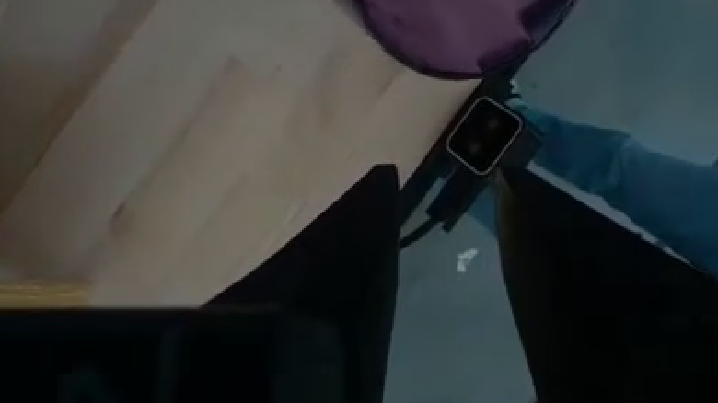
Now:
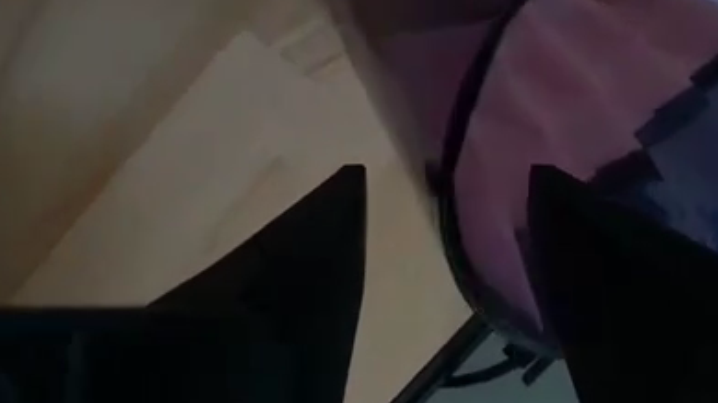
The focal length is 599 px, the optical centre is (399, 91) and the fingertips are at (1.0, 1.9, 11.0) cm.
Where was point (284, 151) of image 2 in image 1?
[239, 52]
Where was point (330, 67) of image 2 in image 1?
out of view
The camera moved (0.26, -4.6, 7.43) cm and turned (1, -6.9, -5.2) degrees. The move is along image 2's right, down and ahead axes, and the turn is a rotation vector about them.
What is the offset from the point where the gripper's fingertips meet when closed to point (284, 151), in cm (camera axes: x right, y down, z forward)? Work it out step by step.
Match in image 1: (239, 52)
Lens distortion: small
Without the rotation = (239, 52) rotated by (-1, 6.9, 5.2) degrees = (318, 53)
Parallax in y = 53 - 151 = -98 px
Pixels from centre = 53 - 91 = -38 px
Depth = (focal length * move down - pixels from centre * move ahead) / parallax = (599 * (-4.6) - (-38) * 7.43) / (-98) = (-2755.4 - (-282.34)) / (-98) = -2473.06 / (-98) = 25.2 cm
Right of the camera = (x - centre x) * depth / focal length = (284 - 399) * 25.2 / 599 = -4.8 cm
Down from the camera = (y - centre y) * depth / focal length = (151 - 91) * 25.2 / 599 = 2.5 cm
From the fingertips = (right, down, depth) - fingertips = (-4.8, 2.5, 25.2) - (1.0, 1.9, 11.0) = (-5.8, 0.6, 14.2) cm
Is that point where the fingertips would close? no
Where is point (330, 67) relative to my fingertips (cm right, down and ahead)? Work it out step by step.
Match in image 1: out of view, so can't triangulate
Estimated depth: about 24.2 cm
Right of the camera = (x - centre x) * depth / focal length = (330 - 399) * 24.2 / 599 = -2.8 cm
Down from the camera = (y - centre y) * depth / focal length = (67 - 91) * 24.2 / 599 = -1.0 cm
From the fingertips = (right, down, depth) - fingertips = (-2.8, -1.0, 24.2) - (1.0, 1.9, 11.0) = (-3.8, -2.9, 13.2) cm
Is that point where the fingertips would close? no
